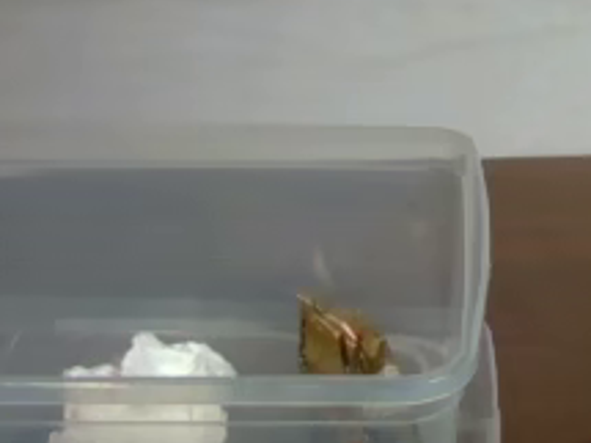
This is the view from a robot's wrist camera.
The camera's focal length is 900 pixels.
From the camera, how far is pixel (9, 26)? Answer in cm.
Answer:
61.3 centimeters.
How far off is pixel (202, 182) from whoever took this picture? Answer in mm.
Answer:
419 millimeters or so.
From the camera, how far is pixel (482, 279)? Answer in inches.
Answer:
About 11.3 inches from the camera.
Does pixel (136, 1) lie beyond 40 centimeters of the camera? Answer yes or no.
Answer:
yes
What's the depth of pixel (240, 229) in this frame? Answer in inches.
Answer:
Approximately 16.8 inches.
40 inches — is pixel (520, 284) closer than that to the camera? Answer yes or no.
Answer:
yes
